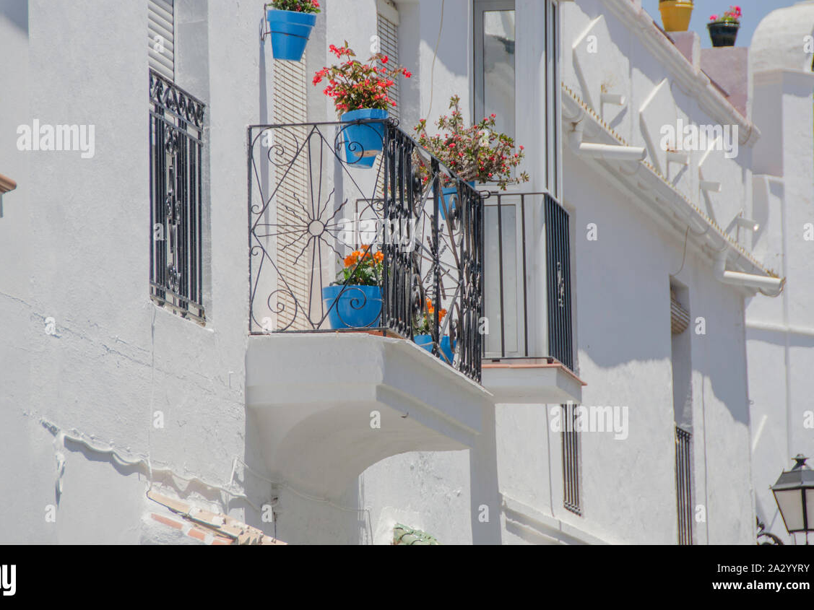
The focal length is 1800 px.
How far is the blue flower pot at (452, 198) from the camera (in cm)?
1154.3
